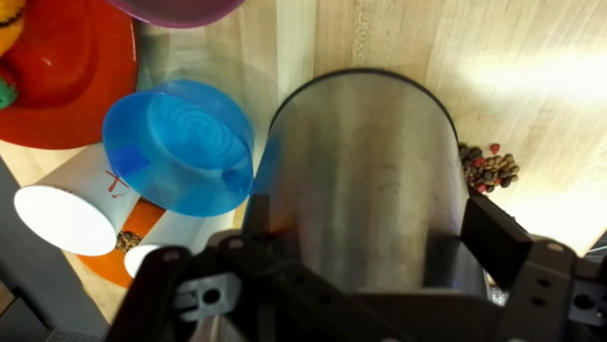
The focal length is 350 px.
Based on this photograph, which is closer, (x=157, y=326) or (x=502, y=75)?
(x=157, y=326)

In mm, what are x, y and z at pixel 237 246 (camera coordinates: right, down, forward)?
(-21, 24, 111)

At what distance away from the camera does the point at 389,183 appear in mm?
151

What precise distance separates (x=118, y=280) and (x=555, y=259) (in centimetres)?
44.1

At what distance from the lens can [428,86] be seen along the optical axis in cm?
24.2

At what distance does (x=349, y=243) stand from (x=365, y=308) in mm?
51

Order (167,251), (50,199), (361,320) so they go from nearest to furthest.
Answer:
(361,320)
(167,251)
(50,199)

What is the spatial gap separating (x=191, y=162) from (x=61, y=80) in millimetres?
122

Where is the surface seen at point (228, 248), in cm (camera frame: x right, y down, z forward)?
(-2.4, 2.4, 11.0)

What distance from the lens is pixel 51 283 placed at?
2.44m

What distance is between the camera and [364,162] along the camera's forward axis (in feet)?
0.52

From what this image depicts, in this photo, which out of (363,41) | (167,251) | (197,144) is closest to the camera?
(167,251)

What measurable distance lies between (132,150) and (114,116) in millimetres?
46

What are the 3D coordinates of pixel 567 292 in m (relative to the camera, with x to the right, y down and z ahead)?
(0.066, 0.030, 0.087)

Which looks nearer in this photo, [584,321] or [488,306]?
[488,306]

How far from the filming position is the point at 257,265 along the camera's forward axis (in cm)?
10.0

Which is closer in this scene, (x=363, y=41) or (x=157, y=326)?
(x=157, y=326)

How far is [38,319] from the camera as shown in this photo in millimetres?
2703

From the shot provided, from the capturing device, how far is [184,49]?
0.26 m

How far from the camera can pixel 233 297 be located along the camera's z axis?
0.11 m

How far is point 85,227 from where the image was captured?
0.27 m

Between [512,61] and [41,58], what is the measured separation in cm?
34.7

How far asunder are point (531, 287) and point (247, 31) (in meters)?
0.22
